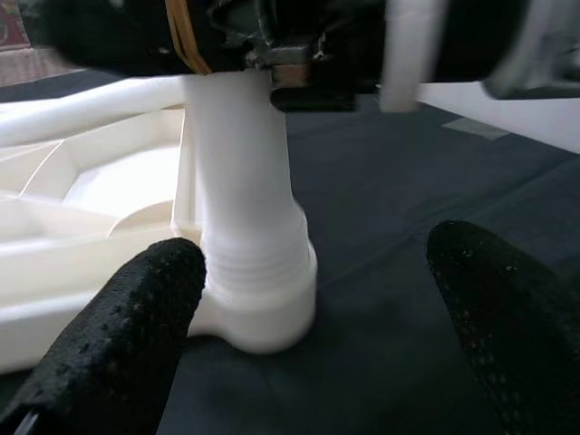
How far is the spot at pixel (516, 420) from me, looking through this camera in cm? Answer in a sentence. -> The distance between the camera and the spot at pixel (516, 420) comes out to 6.6cm.
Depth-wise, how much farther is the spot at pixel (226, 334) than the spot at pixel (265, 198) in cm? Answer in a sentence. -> Relative to the camera, the spot at pixel (226, 334) is deeper than the spot at pixel (265, 198) by 3.8cm.
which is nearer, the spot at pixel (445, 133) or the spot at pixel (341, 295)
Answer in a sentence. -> The nearer to the camera, of the spot at pixel (445, 133) and the spot at pixel (341, 295), is the spot at pixel (341, 295).
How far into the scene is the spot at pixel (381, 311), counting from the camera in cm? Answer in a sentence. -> The estimated depth of the spot at pixel (381, 311) from the camera is 20.4cm.
